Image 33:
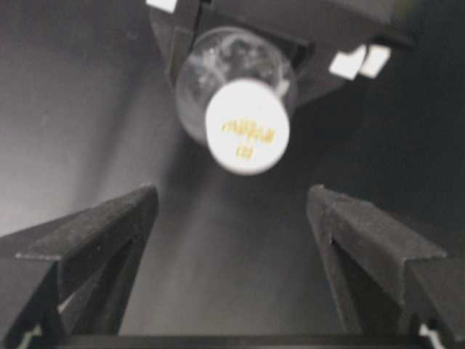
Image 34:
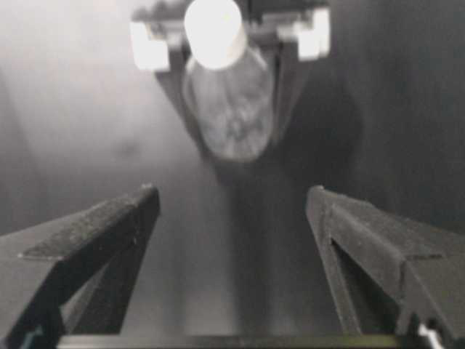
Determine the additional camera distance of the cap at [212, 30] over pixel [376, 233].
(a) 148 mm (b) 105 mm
a
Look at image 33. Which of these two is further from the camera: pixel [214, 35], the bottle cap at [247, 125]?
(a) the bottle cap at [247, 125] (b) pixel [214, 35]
b
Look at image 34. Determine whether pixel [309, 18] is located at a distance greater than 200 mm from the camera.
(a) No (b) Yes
b
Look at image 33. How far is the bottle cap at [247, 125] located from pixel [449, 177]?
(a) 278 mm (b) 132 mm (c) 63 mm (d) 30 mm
a
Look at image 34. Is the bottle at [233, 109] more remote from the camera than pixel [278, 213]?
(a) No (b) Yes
a
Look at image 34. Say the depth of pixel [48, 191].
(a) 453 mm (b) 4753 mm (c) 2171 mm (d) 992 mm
a
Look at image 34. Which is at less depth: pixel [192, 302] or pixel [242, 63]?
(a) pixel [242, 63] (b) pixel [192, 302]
a
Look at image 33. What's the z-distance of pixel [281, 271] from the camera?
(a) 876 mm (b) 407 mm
b
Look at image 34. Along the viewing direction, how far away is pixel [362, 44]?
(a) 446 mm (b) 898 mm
a
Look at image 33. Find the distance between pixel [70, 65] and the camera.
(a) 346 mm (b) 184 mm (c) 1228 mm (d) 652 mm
a
